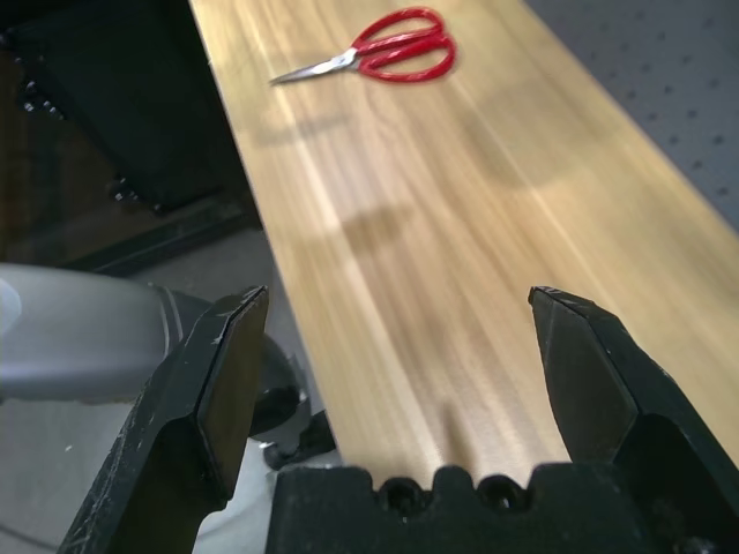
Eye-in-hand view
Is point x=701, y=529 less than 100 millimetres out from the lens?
Yes.
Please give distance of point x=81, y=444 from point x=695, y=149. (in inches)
42.5 inches.
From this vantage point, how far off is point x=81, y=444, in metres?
0.906 metres.
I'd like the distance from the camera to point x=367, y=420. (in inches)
10.7 inches.
